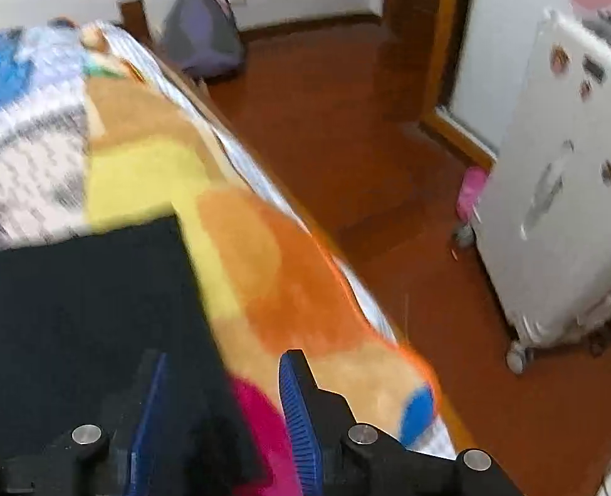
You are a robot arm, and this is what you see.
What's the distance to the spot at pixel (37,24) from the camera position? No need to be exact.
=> approximately 108 cm
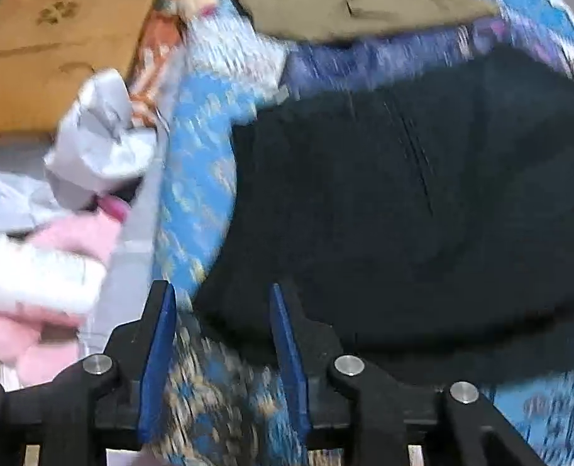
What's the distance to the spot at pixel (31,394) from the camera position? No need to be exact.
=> approximately 6 cm
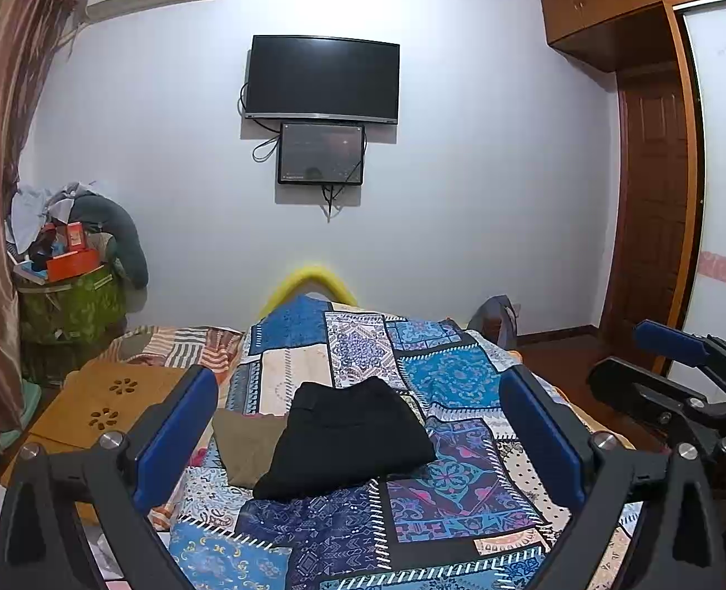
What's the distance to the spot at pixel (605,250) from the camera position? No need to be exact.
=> approximately 206 cm
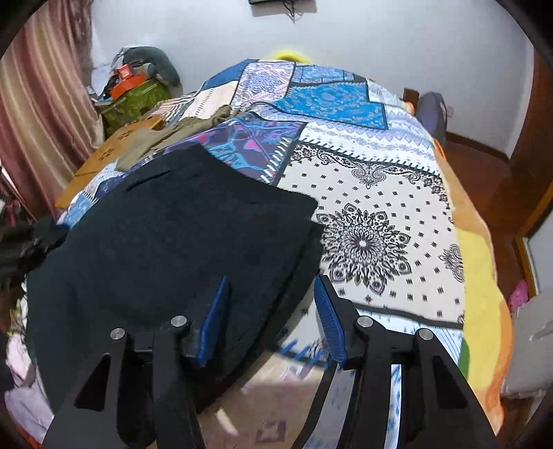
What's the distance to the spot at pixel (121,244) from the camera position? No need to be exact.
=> approximately 14 cm
